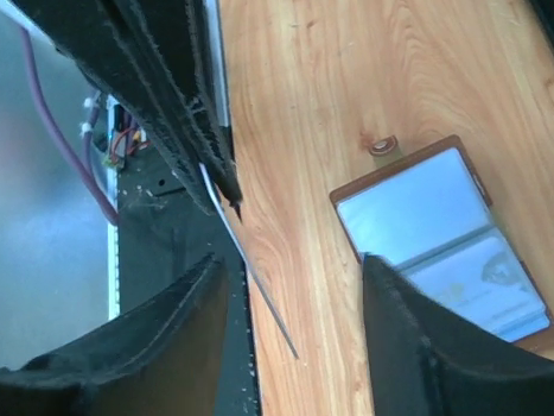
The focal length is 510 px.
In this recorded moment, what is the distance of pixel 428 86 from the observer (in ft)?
1.316

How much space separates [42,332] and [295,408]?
9.82 inches

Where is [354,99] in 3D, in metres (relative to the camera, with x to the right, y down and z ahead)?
(0.065, -0.091, 0.422)

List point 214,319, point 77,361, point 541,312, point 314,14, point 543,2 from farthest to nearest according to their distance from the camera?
point 314,14, point 543,2, point 541,312, point 214,319, point 77,361

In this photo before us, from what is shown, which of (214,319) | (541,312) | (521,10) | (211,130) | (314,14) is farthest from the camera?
(314,14)

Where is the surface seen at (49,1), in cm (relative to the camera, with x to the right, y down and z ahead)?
(-4.5, -4.1, 10.2)

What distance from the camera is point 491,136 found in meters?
0.372

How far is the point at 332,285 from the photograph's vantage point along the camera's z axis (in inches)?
15.15

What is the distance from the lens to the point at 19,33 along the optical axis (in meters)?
0.601

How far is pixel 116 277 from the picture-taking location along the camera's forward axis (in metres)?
0.454

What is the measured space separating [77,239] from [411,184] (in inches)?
12.26

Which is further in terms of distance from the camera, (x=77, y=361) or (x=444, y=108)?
(x=444, y=108)

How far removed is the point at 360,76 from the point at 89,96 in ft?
0.928

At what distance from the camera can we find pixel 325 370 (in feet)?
1.212

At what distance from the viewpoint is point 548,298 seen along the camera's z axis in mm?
329

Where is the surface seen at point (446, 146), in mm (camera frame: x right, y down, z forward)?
(122, -44, 360)

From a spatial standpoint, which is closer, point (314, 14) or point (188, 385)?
point (188, 385)

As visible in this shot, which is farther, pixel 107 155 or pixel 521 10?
pixel 107 155

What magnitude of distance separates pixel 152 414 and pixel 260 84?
0.417 m

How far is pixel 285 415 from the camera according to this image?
1.217ft

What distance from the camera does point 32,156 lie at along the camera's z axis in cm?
53.7

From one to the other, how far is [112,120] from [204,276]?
1.389ft

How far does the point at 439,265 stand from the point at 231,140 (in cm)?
21.1
